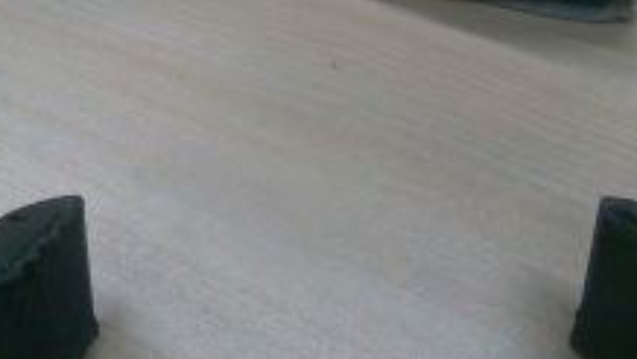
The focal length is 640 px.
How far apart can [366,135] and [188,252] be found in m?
0.041

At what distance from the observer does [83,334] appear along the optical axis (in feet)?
0.316

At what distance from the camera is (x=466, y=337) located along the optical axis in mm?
105

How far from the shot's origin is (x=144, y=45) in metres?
0.137

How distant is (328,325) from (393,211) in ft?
0.081

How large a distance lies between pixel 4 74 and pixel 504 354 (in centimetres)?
11.2

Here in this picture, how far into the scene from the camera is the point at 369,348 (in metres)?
0.104

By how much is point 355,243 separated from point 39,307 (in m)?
0.057

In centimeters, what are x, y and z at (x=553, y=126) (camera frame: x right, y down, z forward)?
(4.6, -1.0, 12.8)

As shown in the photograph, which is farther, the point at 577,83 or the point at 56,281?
the point at 577,83

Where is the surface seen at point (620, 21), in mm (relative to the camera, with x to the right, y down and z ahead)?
(67, -35, 146)

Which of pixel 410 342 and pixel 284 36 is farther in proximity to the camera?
pixel 284 36

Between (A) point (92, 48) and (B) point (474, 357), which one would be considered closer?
(B) point (474, 357)

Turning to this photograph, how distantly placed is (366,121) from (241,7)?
1.64 inches

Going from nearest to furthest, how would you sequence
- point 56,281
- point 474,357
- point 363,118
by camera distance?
point 56,281 < point 474,357 < point 363,118

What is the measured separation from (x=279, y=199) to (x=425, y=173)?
0.092 feet

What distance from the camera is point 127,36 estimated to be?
138 mm

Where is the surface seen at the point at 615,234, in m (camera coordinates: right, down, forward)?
(0.037, 0.007, 0.082)

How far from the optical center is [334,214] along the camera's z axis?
0.117 metres

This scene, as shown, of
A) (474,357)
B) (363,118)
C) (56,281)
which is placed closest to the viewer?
(56,281)

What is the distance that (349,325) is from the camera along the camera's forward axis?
0.106 metres

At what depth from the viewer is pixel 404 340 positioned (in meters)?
0.105

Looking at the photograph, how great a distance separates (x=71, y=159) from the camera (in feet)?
0.396
